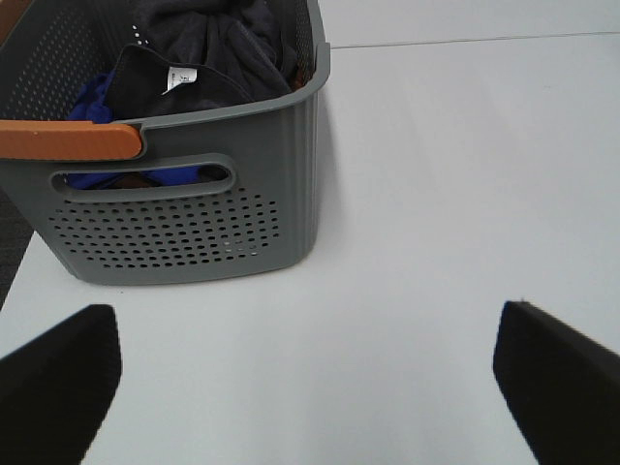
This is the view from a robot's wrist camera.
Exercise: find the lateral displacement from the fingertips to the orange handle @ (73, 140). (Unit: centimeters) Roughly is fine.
13 centimeters left

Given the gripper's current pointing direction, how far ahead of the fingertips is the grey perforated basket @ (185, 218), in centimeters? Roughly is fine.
23 centimeters

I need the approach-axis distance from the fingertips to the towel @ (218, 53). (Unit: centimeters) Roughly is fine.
43 centimeters

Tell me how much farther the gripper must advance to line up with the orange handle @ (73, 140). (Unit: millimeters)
177 millimeters

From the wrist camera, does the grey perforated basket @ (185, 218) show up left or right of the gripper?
left

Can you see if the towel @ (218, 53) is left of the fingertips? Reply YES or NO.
YES

